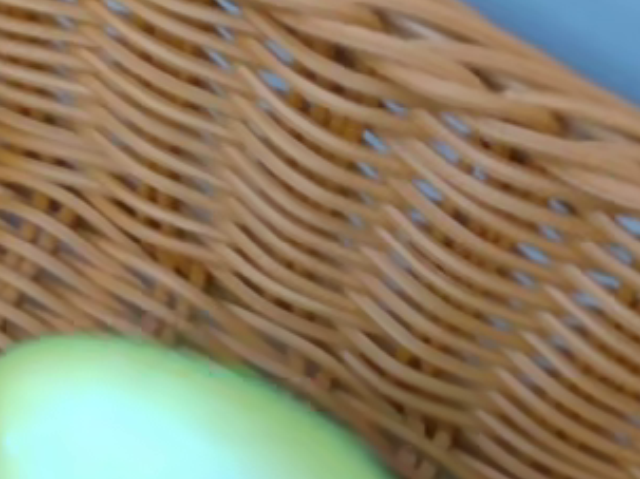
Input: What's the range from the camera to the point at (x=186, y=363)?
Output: Roughly 15.8 centimetres.
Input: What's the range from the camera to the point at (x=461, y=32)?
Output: Roughly 16.7 centimetres.
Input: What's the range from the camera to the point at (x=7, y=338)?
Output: Roughly 20.2 centimetres.
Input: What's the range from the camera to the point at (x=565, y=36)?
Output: Roughly 18.8 centimetres.
